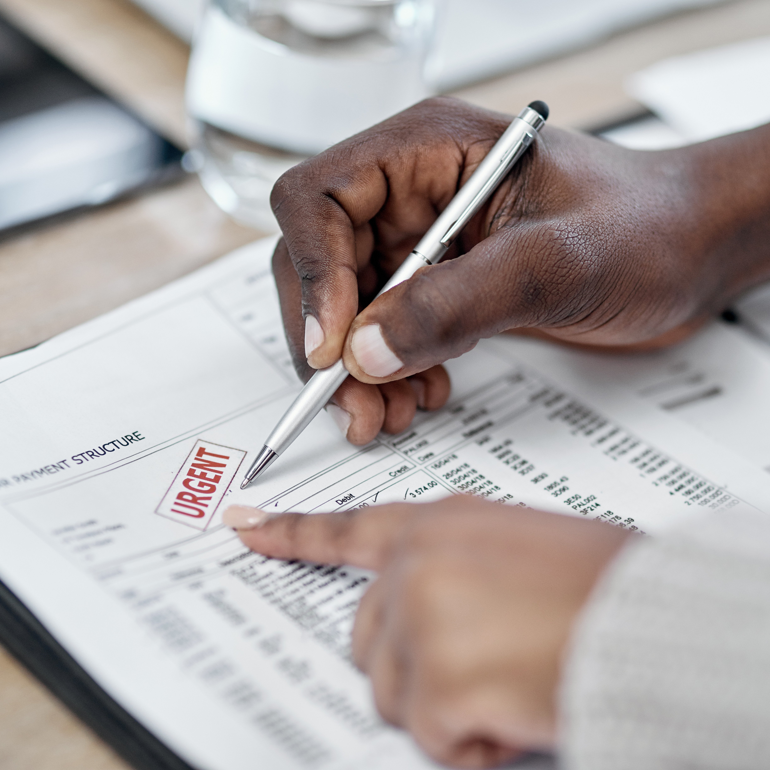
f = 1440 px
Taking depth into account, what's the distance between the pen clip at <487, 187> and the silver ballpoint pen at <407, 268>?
3.1 cm
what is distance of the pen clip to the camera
38.1 cm
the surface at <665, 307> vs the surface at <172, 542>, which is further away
the surface at <665, 307>
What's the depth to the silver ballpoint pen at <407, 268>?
37.6 cm
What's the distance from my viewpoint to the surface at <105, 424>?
37.3 cm
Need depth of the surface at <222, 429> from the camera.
38.2 cm
